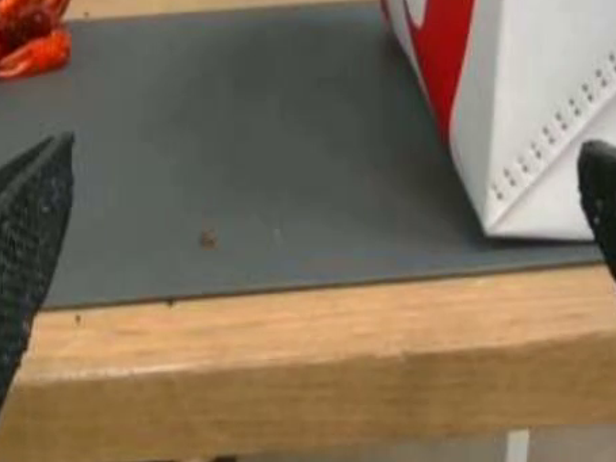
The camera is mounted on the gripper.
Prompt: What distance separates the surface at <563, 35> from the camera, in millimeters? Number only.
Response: 183

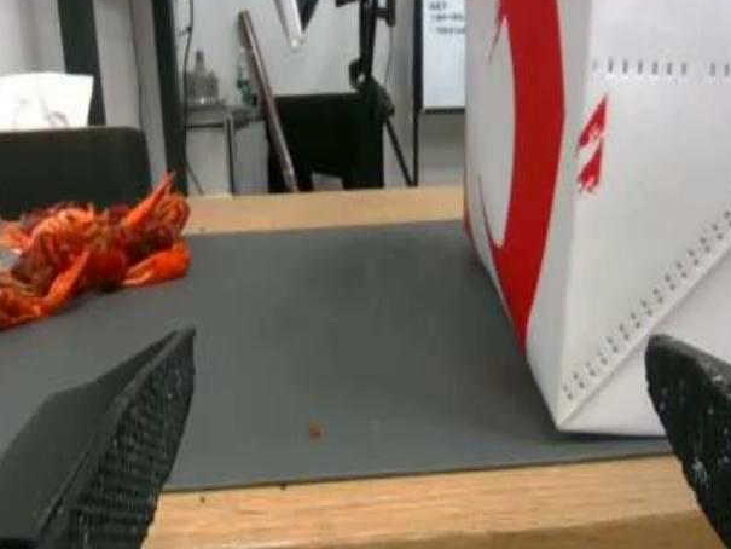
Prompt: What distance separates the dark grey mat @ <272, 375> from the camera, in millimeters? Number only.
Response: 277

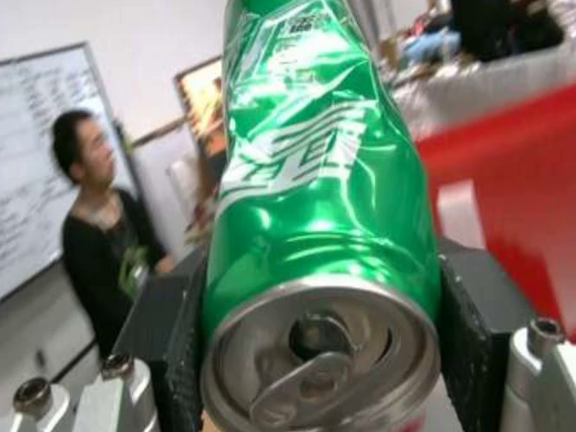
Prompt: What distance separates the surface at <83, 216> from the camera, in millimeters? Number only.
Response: 1722

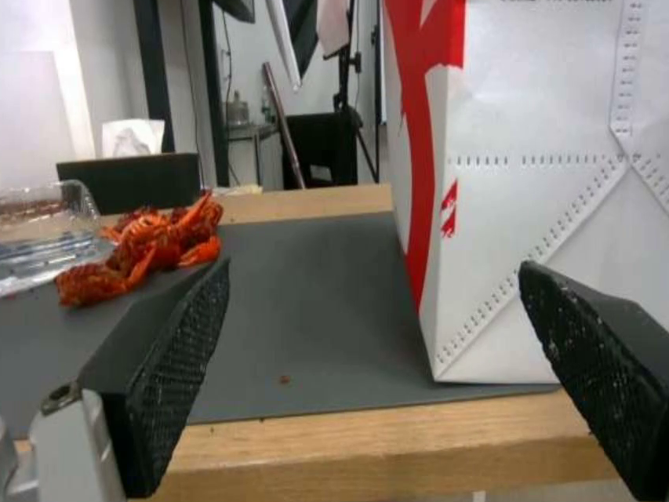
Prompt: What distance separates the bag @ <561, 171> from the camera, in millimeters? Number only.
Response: 175

